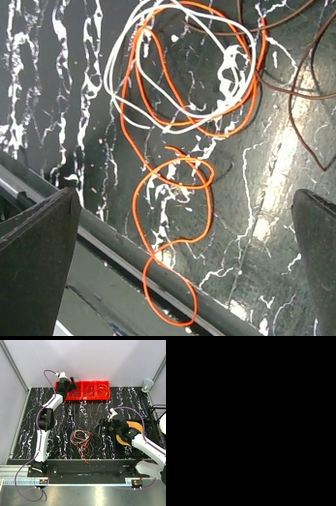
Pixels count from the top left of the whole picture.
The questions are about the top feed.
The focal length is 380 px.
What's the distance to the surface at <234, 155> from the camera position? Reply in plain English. Approximately 29cm.
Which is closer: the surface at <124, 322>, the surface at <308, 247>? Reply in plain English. The surface at <308, 247> is in front.
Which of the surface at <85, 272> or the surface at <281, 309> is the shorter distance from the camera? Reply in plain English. The surface at <281, 309> is closer.
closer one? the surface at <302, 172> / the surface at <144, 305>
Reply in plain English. The surface at <302, 172>, I think.
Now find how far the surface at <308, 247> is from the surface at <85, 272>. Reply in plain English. Roughly 34cm in a straight line.
